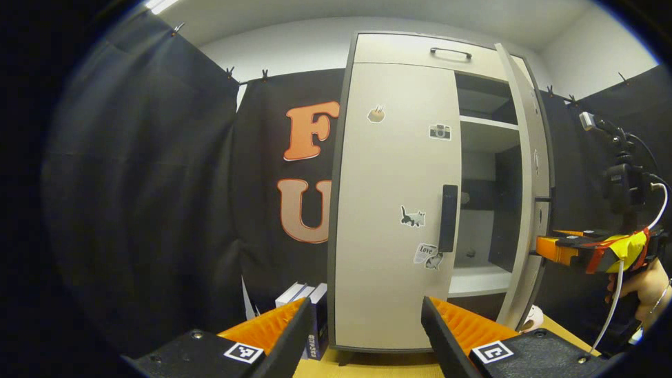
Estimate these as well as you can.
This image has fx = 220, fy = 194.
the shoe cabinet at (406, 47) depth (from camera) - 45.9 centimeters
the pale shelves at (487, 125) distance from viewpoint - 41.7 centimeters
distance from camera to the surface at (415, 227) - 42.4 centimeters
straight-line distance the shoe cabinet at (406, 47) to the surface at (334, 92) - 60.4 centimeters
closer to camera (the surface at (380, 156) vs the surface at (320, 45)) - the surface at (380, 156)
the surface at (334, 92) observed depth - 102.0 centimeters
sensor-to-surface at (353, 255) distance - 44.8 centimeters
